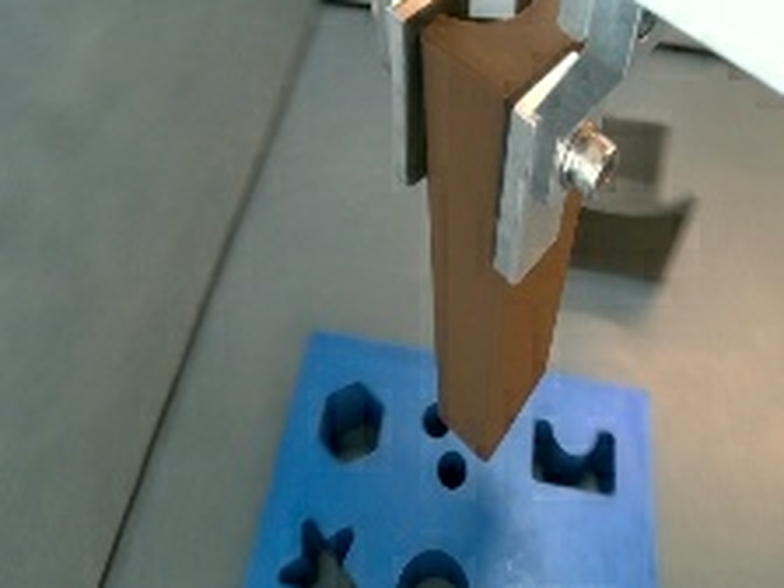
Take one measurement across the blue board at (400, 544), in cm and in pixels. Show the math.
Actual size ≈ 22.8 cm
Opposite edges: (257, 544), (652, 544)
Size in the image = 652 − 257 = 395 px
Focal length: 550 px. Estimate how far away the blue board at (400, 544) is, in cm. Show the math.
Depth = focal length × actual size ÷ size in the image = 550 × 22.8 ÷ 395 = 31.7 cm
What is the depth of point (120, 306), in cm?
38.3
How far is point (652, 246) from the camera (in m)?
0.422
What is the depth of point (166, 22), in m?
0.403
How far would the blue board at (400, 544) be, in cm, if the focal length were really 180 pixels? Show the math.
Depth = focal length × actual size ÷ size in the image = 180 × 22.8 ÷ 395 = 10.4 cm
